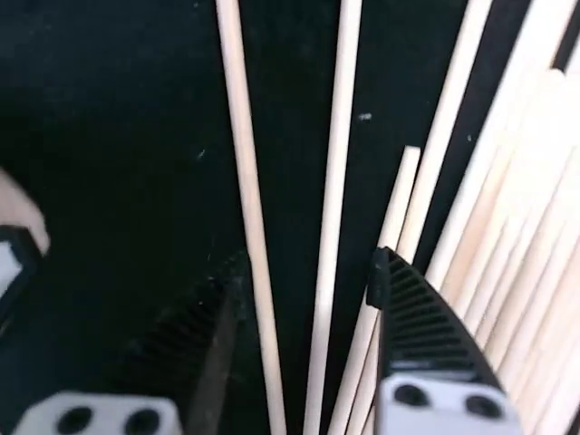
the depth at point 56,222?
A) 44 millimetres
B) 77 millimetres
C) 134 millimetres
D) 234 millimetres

C

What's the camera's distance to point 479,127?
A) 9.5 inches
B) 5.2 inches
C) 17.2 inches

B

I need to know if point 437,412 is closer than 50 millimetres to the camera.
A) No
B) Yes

A

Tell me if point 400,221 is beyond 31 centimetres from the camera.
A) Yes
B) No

B

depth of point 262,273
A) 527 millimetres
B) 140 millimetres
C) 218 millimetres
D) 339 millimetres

B

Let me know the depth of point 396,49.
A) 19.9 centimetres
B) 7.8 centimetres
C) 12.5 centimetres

C

